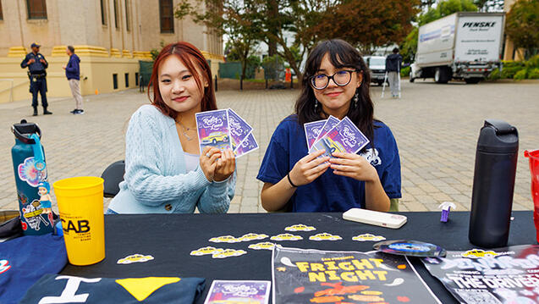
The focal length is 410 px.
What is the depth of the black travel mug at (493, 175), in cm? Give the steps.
Endpoints: (500, 120), (486, 247)
Actual size ≈ 38.6 cm
Size in the image = √((500 - 486)² + (247 - 120)²) = 128 px
Depth = focal length · actual size / size in the image = 410 · 38.6 / 128 = 123.6 cm
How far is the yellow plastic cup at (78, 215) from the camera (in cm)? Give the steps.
Endpoints: (77, 176), (90, 265)
Actual size ≈ 25.6 cm
Size in the image = √((90 - 77)² + (265 - 176)²) = 90 px
Depth = focal length · actual size / size in the image = 410 · 25.6 / 90 = 116.6 cm
